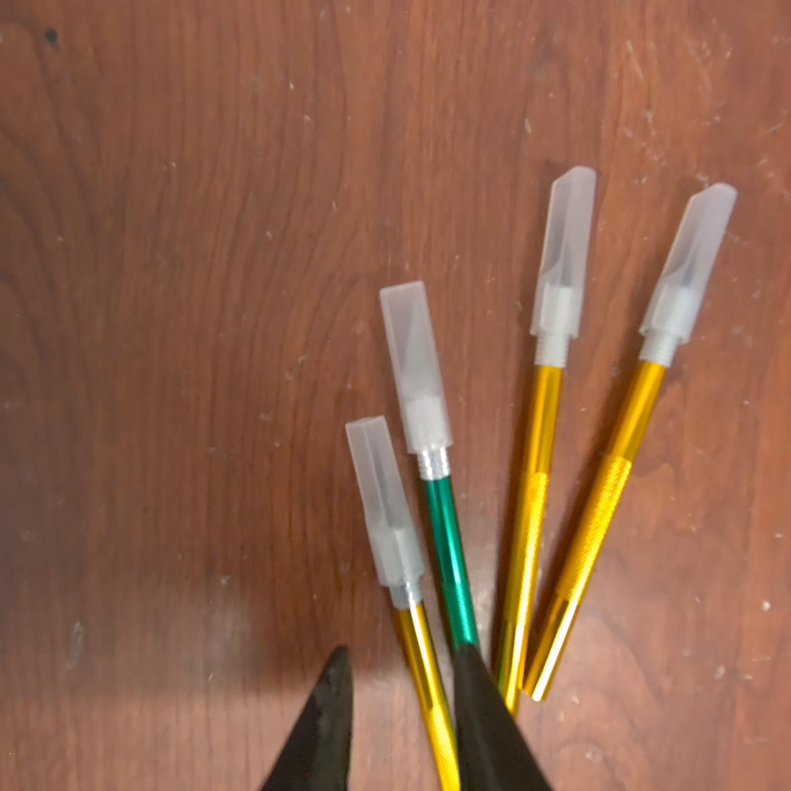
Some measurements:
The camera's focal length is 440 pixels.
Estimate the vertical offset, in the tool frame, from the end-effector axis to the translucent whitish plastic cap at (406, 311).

Up: 5.7 centimeters.

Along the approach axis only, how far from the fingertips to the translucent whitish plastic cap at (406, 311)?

5.0 centimeters.

